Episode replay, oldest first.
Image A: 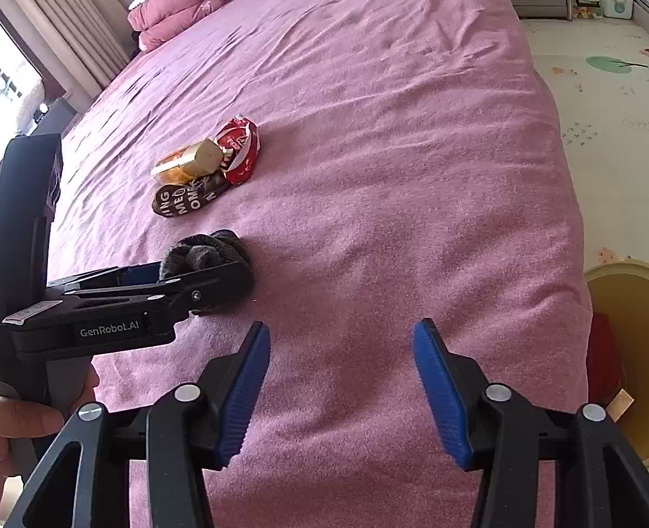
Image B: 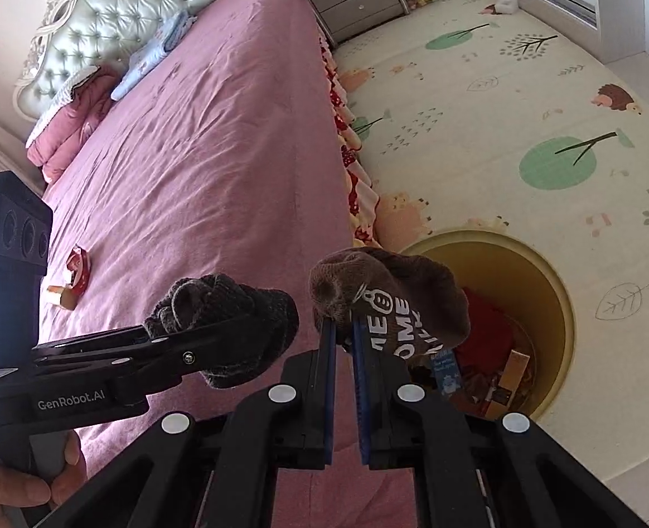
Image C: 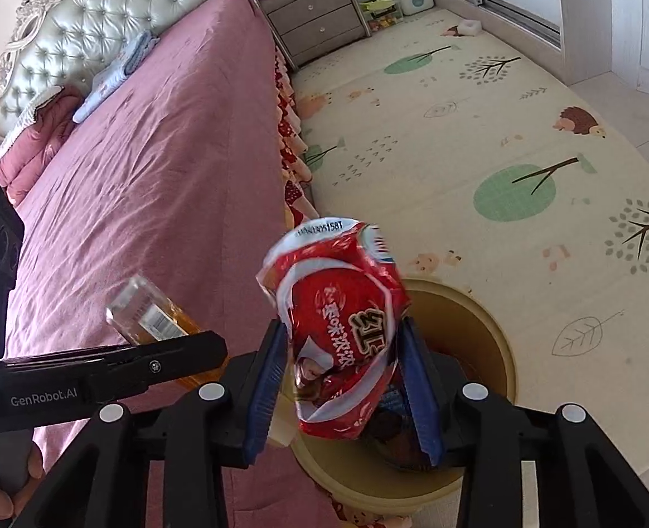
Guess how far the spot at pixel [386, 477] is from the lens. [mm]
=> 408
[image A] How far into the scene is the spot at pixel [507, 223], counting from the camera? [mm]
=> 191
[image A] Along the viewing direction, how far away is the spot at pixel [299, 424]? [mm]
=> 173
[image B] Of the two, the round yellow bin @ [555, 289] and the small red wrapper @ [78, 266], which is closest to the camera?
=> round yellow bin
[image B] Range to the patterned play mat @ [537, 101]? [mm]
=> 750
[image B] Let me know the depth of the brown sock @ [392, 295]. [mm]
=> 128
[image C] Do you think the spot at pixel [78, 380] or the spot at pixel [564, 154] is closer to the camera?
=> spot at pixel [78, 380]
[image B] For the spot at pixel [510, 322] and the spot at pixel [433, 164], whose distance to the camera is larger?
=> spot at pixel [433, 164]
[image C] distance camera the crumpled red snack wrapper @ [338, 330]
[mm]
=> 115
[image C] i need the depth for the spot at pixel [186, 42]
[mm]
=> 826
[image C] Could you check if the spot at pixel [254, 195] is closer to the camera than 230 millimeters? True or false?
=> false
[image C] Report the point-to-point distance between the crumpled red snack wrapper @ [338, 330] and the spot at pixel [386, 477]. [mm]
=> 410
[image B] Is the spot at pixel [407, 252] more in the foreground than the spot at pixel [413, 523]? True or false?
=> false
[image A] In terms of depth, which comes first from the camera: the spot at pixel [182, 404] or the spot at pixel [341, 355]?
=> spot at pixel [182, 404]
